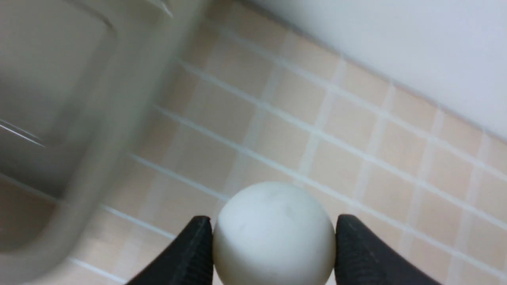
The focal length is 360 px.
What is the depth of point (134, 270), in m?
0.242
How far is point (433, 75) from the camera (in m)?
0.298
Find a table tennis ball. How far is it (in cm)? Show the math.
Pixel: (273, 236)
Edge pixels: (214, 233), (334, 233)
Apparent span = 334 - 214 = 120 px
Physical span ≈ 3.6 cm
Distance from the camera = focal length * physical span / apparent span = 360 * 3.6 / 120 = 10.8 cm
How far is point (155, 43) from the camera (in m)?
0.261
